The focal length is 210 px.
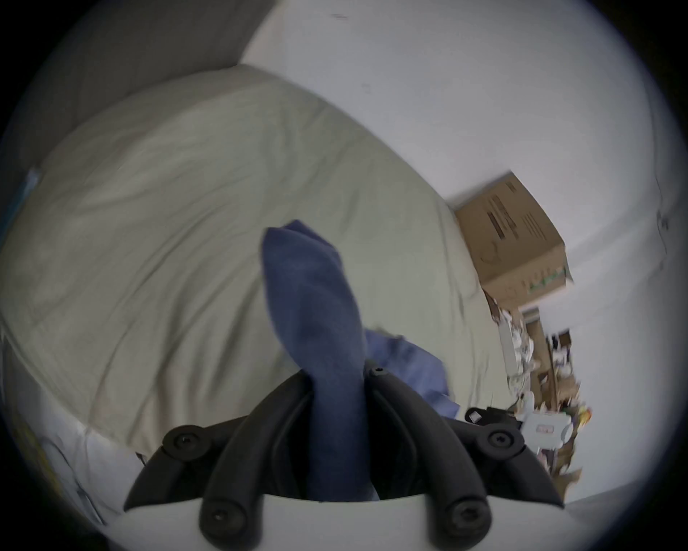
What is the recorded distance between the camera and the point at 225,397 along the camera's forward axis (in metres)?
0.163

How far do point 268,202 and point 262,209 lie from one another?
0.018 metres

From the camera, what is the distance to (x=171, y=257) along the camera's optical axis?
0.182 metres

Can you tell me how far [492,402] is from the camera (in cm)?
50.5

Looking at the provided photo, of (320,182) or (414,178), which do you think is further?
(414,178)

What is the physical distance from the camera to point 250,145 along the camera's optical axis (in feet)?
1.091

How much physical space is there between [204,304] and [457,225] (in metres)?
1.251

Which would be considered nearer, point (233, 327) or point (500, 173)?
point (233, 327)

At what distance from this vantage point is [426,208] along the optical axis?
0.793 meters

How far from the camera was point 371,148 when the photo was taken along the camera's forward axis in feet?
2.407

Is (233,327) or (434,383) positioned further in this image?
(434,383)

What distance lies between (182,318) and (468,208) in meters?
1.420

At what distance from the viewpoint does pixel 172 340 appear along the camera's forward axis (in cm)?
15.3

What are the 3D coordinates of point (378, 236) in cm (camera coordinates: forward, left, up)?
(45.4, -7.9, 8.9)

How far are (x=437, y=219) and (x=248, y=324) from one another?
85.9 cm

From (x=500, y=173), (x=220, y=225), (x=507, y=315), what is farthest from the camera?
(x=507, y=315)

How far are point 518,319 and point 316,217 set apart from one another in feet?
5.228

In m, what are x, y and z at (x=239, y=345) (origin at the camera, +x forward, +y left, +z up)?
(0.198, 0.114, -0.076)

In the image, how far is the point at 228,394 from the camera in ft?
0.544

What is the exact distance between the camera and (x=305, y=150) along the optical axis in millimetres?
436

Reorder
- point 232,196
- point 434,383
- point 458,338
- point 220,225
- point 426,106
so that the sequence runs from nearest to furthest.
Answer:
point 220,225 < point 232,196 < point 434,383 < point 458,338 < point 426,106

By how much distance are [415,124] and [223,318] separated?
1.106 m

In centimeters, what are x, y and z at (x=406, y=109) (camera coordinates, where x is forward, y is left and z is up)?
(74.2, -29.6, 78.8)
